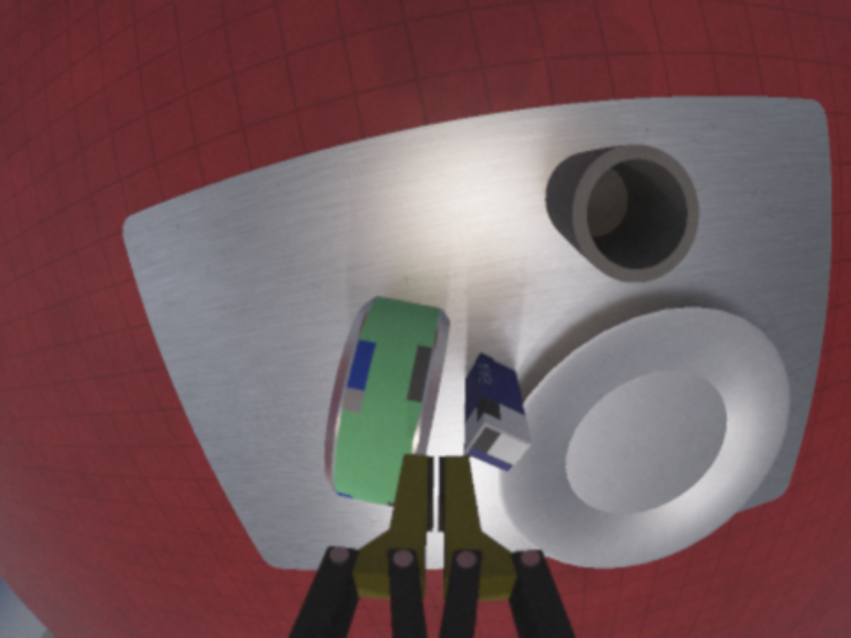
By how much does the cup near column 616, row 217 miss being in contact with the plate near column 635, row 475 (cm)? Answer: 3.2
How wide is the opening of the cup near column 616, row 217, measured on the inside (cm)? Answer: 3.7
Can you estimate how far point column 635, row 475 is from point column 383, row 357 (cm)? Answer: 18.2
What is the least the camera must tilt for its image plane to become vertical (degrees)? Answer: 69
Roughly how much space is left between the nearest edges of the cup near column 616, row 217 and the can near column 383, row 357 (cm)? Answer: 5.5
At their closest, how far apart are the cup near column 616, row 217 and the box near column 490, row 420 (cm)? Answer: 6.7
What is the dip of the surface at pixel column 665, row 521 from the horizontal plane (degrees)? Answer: 22
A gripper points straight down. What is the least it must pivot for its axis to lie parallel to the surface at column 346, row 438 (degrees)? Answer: 79
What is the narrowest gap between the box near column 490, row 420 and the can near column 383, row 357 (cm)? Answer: 1.4
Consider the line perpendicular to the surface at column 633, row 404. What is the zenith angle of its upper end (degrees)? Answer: 0
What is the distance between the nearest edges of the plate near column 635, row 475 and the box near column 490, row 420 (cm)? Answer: 0.7
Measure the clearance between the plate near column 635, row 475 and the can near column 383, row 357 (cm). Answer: 4.0
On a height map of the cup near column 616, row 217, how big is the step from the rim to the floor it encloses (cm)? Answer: 5.7
